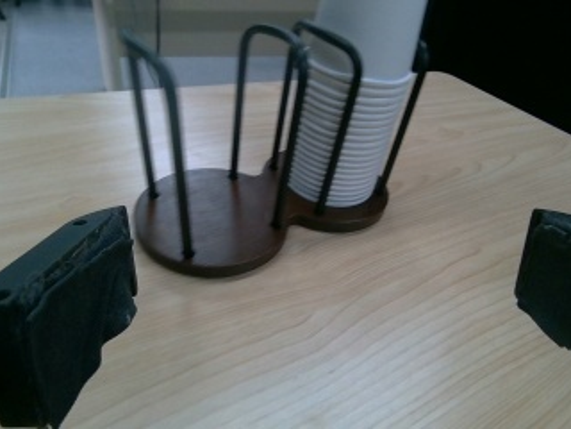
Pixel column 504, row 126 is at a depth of 513 mm.
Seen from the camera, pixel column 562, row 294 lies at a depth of 79 mm.
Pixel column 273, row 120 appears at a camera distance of 428 mm.
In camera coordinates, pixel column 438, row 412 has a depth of 193 mm.
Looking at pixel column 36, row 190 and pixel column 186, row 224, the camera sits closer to pixel column 186, row 224.
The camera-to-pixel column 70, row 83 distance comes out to 1957 mm.
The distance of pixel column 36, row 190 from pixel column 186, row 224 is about 143 mm.
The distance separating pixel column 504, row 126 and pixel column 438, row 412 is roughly 441 mm.
